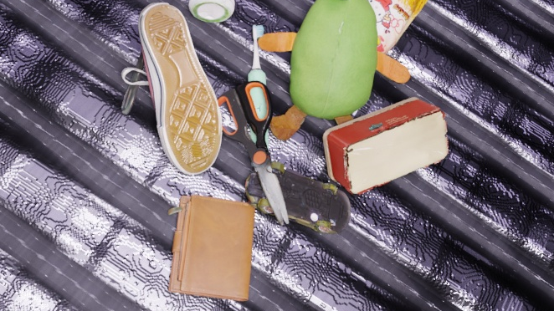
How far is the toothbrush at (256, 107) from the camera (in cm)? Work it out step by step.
Edges: (254, 25), (263, 161)
Actual span parallel to the image plane ≈ 20.0 cm
Span in the image = √((263 - 254)² + (161 - 25)²) = 136 px
Focal length ≈ 770 px
Depth = focal length · actual span / span in the image = 770 · 20.0 / 136 = 113.2 cm
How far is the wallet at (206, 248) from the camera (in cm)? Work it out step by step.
Edges: (211, 197), (211, 298)
Actual span parallel to the image plane ≈ 13.4 cm
Span in the image = 298 - 197 = 101 px
Depth = focal length · actual span / span in the image = 770 · 13.4 / 101 = 102.2 cm
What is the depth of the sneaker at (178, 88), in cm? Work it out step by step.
Edges: (140, 13), (204, 172)
Actual span parallel to the image plane ≈ 23.9 cm
Span in the image = √((204 - 140)² + (172 - 13)²) = 171 px
Depth = focal length · actual span / span in the image = 770 · 23.9 / 171 = 107.6 cm
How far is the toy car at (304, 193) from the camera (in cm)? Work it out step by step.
Edges: (246, 179), (349, 218)
Actual span parallel to the image plane ≈ 15.4 cm
Span in the image = √((349 - 246)² + (218 - 179)²) = 110 px
Depth = focal length · actual span / span in the image = 770 · 15.4 / 110 = 107.8 cm
